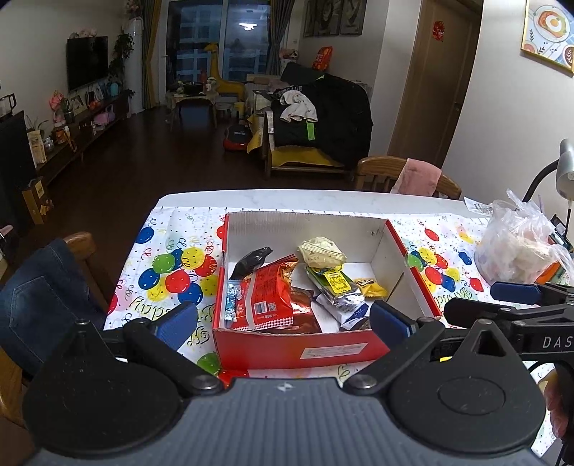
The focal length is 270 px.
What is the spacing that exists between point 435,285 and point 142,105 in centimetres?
496.6

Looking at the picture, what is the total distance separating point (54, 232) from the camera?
56.99 inches

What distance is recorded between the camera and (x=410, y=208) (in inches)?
28.00

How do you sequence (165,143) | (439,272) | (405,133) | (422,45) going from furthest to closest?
(165,143), (405,133), (422,45), (439,272)

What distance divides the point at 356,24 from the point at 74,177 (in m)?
3.140

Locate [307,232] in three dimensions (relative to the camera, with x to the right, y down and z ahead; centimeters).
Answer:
(4.1, -1.1, 45.8)

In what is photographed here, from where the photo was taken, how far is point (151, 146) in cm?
262.4

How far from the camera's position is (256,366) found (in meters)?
0.324

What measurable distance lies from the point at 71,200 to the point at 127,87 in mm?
2857

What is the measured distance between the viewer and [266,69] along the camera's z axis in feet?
13.425

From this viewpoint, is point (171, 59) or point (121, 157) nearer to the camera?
point (121, 157)

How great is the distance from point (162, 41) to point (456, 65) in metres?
4.427

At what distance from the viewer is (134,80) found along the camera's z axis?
337.2cm

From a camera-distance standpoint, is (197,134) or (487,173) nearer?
(487,173)

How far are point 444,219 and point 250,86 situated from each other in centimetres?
416.5

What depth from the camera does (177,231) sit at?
1.730 feet

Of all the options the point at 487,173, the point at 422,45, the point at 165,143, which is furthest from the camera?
the point at 165,143

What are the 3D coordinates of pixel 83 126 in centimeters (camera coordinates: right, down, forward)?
(-232.5, -130.7, 226.2)

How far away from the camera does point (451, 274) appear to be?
51.4 cm

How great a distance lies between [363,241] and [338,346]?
0.237 m

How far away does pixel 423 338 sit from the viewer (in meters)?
0.079

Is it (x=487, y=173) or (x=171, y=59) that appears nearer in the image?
(x=487, y=173)

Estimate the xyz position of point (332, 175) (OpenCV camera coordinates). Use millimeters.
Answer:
(434, -572, 2351)
